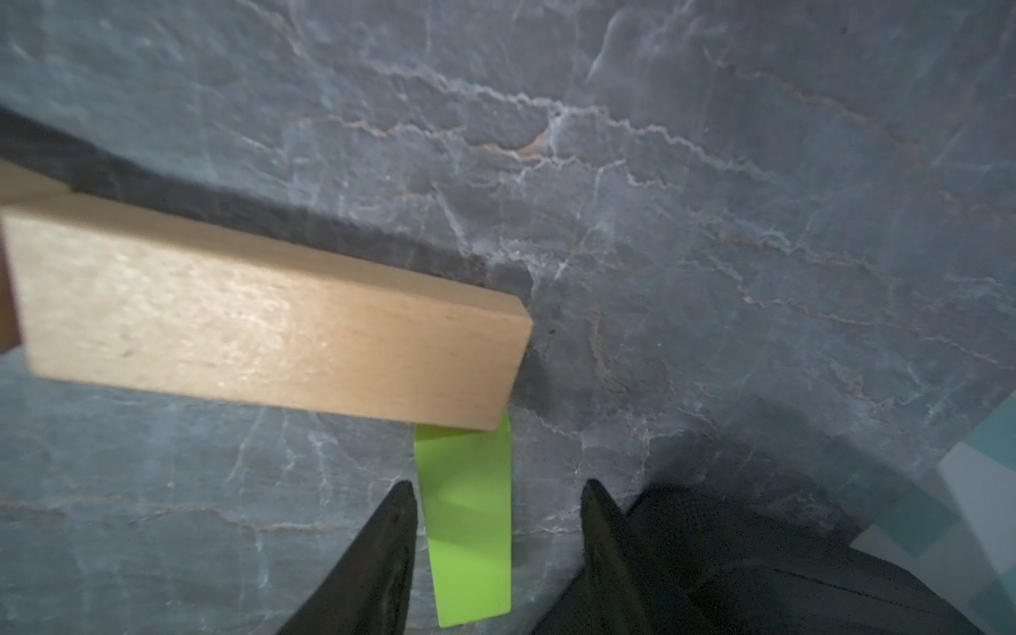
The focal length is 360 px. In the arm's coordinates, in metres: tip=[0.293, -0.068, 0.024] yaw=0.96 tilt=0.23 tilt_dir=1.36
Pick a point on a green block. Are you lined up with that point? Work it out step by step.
Green block: pixel (466, 522)
Where the gripper would land: (498, 495)
Error right in the image ~ -0.010 m
Error up in the image ~ -0.009 m
Image right, in the arm's axes = (cos(yaw), sin(yaw)) = (cos(0.96), sin(0.96)) = (0.574, 0.819)
Image up, in the arm's axes = (-sin(yaw), cos(yaw)) = (-0.819, 0.574)
Move = error right * image right + error up * image up = -0.010 * (0.574, 0.819) + (-0.009) * (-0.819, 0.574) = (0.002, -0.013) m
Target = tip + move = (0.293, -0.068) + (0.002, -0.013) = (0.295, -0.081) m
Length of the move = sqrt(0.002**2 + (-0.013)**2) = 0.013 m
Lined up (within 0.02 m)? 0.013 < 0.02, so yes
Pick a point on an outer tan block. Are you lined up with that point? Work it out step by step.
Outer tan block: pixel (263, 329)
Where the gripper would land: (498, 495)
Error right in the image ~ -0.048 m
Error up in the image ~ 0.052 m
Image right, in the arm's axes = (cos(yaw), sin(yaw)) = (cos(0.96), sin(0.96)) = (0.574, 0.819)
Image up, in the arm's axes = (-sin(yaw), cos(yaw)) = (-0.819, 0.574)
Move = error right * image right + error up * image up = -0.048 * (0.574, 0.819) + 0.052 * (-0.819, 0.574) = (-0.070, -0.009) m
Target = tip + move = (0.293, -0.068) + (-0.070, -0.009) = (0.223, -0.077) m
Length of the move = sqrt((-0.070)**2 + (-0.009)**2) = 0.071 m
Lined up (within 0.02 m)? 0.071 >= 0.02, so no
